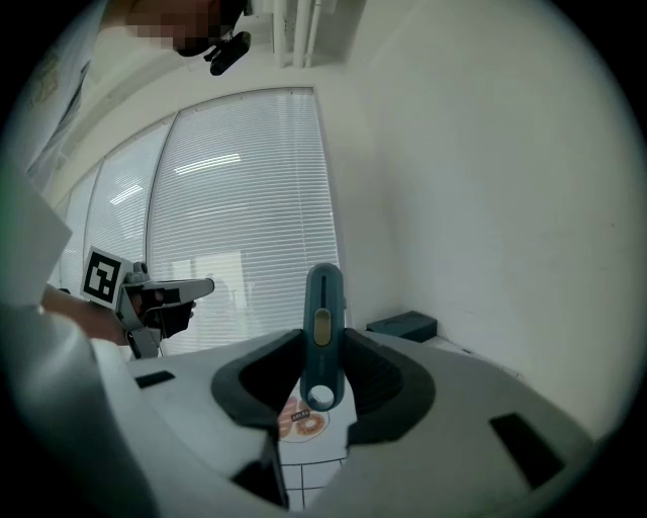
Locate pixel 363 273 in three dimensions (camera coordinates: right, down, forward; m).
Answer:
(0.185, 0.075, 0.704)

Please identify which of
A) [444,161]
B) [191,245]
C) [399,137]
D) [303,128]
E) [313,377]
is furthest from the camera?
[303,128]

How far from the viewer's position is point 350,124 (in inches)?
29.11

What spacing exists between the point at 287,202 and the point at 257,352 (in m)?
0.729

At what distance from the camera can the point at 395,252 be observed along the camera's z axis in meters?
0.715

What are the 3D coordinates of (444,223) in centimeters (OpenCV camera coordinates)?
(39.3, -11.4, 41.9)

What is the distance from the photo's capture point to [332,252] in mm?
722

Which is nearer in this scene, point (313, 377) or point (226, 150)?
point (313, 377)

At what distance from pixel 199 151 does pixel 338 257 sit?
3.327 ft

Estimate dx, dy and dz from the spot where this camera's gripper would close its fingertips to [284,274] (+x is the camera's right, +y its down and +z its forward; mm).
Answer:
(-177, 26, 587)

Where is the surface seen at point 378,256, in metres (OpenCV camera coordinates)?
(0.263, -0.006, 0.714)

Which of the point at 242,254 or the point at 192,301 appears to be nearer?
the point at 192,301

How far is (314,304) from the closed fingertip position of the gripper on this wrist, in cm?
2.0

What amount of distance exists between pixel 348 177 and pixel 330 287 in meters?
0.753

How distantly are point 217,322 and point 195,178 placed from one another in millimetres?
769

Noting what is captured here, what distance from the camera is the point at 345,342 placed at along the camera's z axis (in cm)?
9.9

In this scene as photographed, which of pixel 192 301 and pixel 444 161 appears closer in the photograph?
pixel 192 301

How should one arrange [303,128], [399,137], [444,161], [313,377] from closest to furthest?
1. [313,377]
2. [444,161]
3. [399,137]
4. [303,128]

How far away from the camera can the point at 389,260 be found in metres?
0.719

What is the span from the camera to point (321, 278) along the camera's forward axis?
0.112 m

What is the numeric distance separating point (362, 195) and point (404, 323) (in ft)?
1.980

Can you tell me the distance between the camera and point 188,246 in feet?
2.022

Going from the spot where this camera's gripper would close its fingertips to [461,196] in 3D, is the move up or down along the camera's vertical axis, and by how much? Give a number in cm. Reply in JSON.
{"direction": "up", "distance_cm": 23.0}

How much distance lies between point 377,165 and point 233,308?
1040 mm

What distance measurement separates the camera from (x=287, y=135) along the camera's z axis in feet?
2.368

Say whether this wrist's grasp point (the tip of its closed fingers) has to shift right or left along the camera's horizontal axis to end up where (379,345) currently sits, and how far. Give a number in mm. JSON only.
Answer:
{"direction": "right", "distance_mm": 38}

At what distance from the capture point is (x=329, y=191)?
727 millimetres
